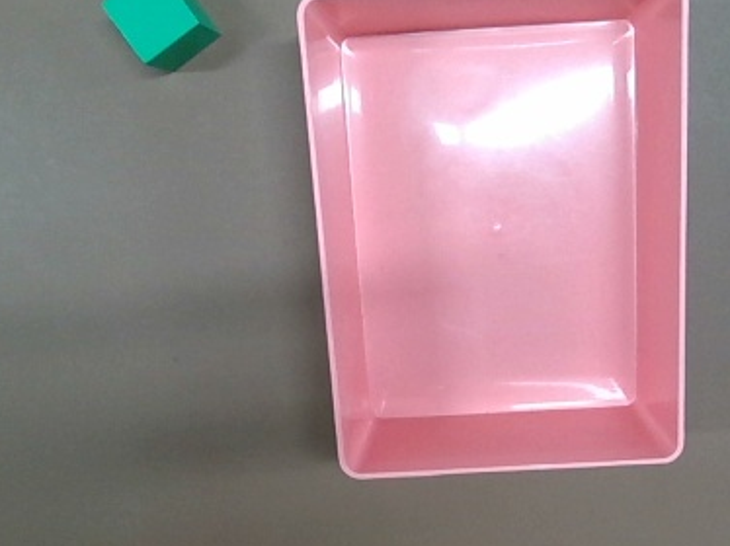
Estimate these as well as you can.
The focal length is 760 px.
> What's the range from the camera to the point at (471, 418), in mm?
around 604mm
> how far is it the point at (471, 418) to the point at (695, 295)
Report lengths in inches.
around 8.1in
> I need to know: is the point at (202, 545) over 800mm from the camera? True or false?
false
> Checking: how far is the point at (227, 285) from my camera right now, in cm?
around 62.2cm
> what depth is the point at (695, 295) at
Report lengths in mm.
around 574mm
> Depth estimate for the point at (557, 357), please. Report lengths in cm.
around 59.8cm
